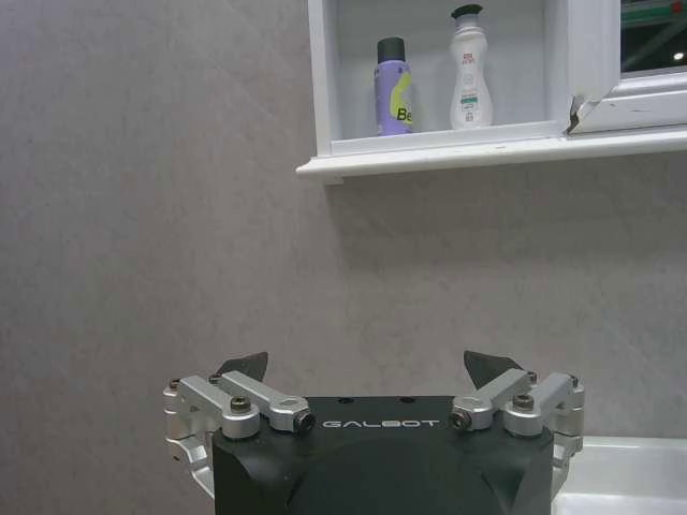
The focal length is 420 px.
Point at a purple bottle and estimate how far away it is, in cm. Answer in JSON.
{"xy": [392, 72], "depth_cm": 48.7}
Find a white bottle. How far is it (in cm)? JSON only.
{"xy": [470, 107], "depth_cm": 48.1}
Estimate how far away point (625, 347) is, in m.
0.532
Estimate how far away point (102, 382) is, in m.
0.679
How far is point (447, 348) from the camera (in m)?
0.576
